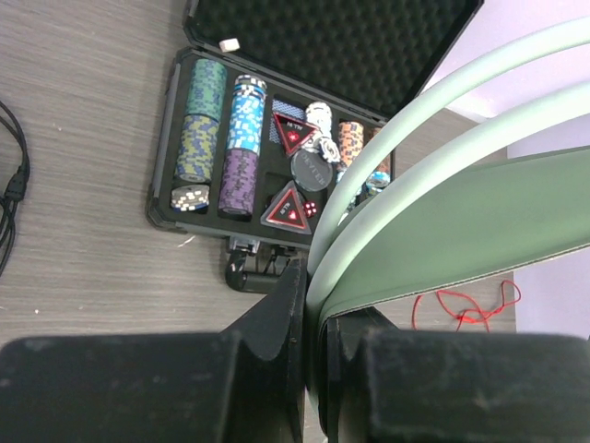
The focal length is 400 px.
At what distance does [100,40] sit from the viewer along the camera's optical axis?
0.469 m

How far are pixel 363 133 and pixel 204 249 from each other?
0.911ft

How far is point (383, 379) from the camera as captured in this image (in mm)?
34

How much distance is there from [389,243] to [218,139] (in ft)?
1.294

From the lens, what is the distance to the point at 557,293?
74.2 cm

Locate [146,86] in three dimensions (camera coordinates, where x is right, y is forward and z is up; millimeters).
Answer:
(-176, 486, 161)

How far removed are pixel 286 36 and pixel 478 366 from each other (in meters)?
0.527

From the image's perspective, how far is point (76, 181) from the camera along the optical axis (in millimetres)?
434

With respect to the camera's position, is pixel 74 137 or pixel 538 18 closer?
pixel 74 137

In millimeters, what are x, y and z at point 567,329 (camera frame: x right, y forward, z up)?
(519, 718, -205)

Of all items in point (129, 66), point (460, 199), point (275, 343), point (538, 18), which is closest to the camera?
point (275, 343)

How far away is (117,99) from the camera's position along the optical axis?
1.534 ft

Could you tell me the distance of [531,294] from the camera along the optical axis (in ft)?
2.578

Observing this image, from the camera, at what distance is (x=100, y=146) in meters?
0.451

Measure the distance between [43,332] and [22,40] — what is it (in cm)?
30.0

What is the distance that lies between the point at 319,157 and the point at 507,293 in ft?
1.745

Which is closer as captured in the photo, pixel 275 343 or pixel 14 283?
pixel 275 343

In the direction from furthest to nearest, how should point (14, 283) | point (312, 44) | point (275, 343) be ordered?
point (312, 44) > point (14, 283) > point (275, 343)

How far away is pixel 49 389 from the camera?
0.035 m

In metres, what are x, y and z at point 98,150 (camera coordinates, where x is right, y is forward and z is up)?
(-0.214, 0.449, 0.077)

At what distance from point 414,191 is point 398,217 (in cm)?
1.5

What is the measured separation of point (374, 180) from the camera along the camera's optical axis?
566mm
